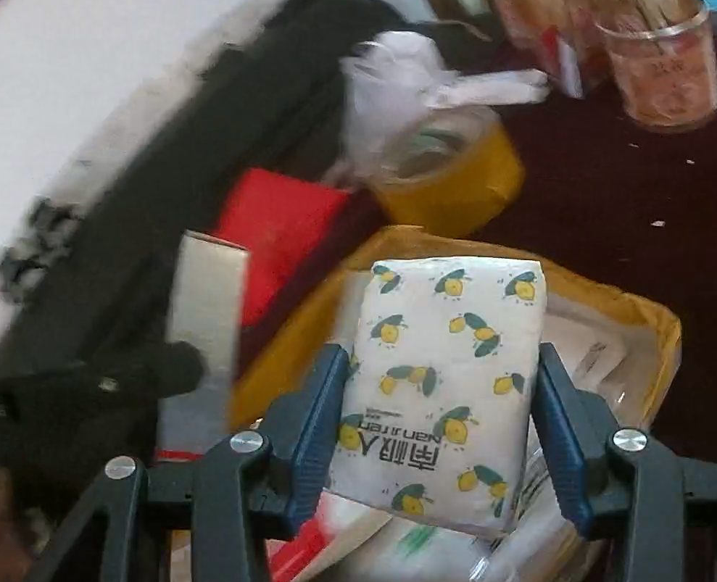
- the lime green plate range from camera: not in this picture
- depth of the spot at pixel (452, 156): 0.298 m
- the lemon-print tissue pack vs the spot at pixel (588, 343) nearer camera: the lemon-print tissue pack
- the spot at pixel (264, 462) distance from viewpoint: 0.083 m
